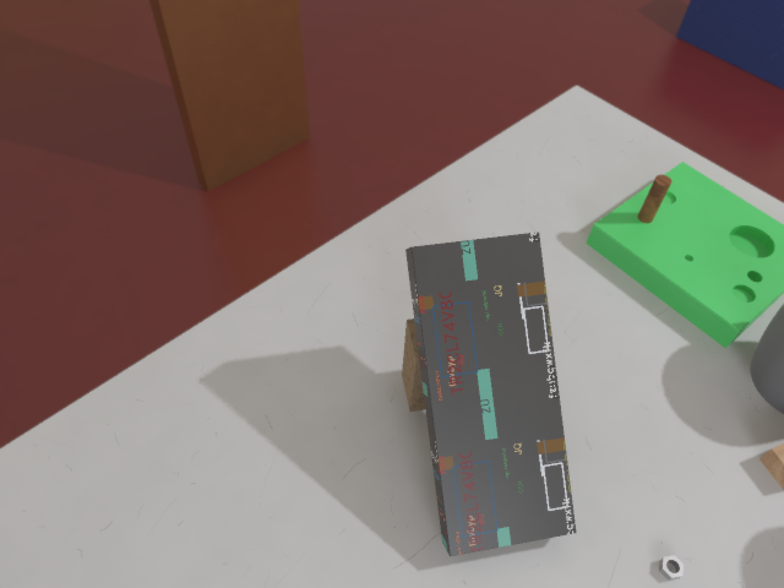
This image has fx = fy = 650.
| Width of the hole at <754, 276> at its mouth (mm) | 13 mm |
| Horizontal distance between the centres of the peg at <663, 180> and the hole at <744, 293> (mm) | 104 mm |
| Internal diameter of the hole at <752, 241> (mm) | 39 mm |
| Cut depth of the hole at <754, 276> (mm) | 8 mm |
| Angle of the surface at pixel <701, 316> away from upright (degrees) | 0 deg |
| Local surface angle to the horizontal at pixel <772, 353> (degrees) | 85 deg |
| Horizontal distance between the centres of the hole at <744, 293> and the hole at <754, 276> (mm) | 24 mm |
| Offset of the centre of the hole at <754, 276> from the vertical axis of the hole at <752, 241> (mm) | 42 mm |
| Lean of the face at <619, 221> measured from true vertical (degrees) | 90 deg |
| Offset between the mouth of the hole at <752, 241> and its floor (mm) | 12 mm |
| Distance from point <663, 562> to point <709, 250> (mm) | 273 mm |
